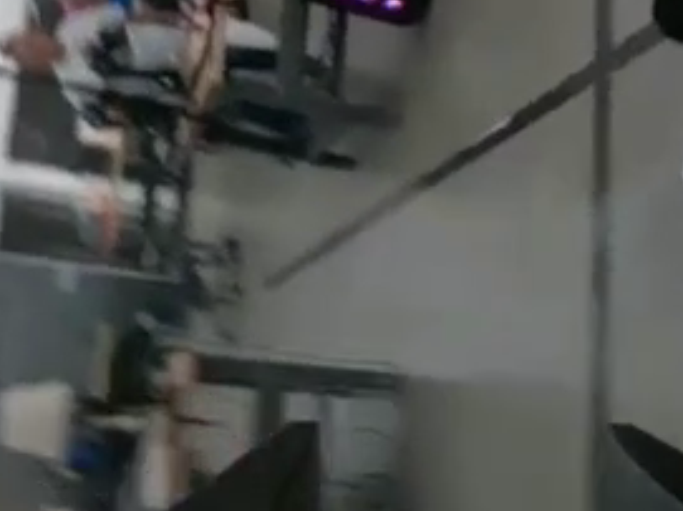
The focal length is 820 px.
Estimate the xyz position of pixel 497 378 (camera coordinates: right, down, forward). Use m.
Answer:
(0.477, 0.377, 2.441)

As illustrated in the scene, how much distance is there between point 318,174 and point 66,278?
139.6 centimetres

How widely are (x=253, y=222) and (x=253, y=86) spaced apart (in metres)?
1.683

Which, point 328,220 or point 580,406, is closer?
point 580,406

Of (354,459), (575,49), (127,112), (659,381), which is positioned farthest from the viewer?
(127,112)

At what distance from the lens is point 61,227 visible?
161.37 inches

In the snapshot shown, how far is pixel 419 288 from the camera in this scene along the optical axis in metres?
3.108

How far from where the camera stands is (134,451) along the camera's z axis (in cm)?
305.8

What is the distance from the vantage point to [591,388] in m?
1.994

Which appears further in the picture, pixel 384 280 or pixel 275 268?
pixel 275 268

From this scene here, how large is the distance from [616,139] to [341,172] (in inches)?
86.92

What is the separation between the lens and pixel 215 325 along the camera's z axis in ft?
15.585

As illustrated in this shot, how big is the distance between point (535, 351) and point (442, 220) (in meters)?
0.870

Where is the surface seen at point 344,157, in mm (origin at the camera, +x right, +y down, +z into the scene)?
(19, -470, 4041)

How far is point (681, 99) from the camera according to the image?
188.4 centimetres

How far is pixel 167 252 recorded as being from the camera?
13.724 feet

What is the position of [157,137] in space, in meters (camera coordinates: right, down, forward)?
(-0.889, -0.568, 4.112)

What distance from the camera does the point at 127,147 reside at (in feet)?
13.617

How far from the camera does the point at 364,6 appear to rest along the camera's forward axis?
3.571 m

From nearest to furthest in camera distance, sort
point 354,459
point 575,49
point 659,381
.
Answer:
point 659,381, point 575,49, point 354,459

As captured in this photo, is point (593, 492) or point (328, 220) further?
point (328, 220)

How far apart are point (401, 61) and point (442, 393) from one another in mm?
1633

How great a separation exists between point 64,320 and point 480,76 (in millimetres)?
2340
